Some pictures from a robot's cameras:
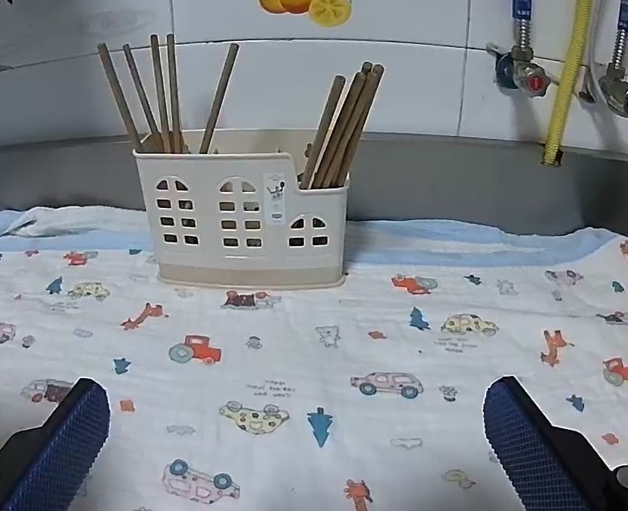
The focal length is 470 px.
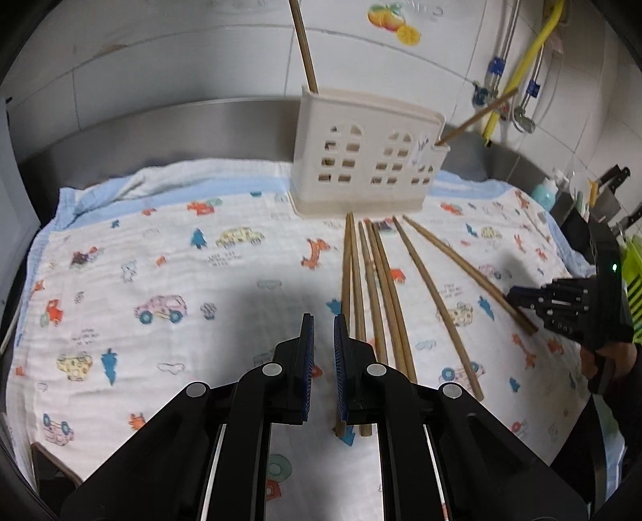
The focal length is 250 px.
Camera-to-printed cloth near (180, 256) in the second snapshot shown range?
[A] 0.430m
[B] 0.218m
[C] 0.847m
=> B
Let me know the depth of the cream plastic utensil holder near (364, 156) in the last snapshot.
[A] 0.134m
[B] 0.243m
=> B
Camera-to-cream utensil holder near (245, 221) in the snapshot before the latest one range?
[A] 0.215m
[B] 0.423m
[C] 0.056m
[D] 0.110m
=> B
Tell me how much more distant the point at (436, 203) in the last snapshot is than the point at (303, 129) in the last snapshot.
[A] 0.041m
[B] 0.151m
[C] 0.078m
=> B
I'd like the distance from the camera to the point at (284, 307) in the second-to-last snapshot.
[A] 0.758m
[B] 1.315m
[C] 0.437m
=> C
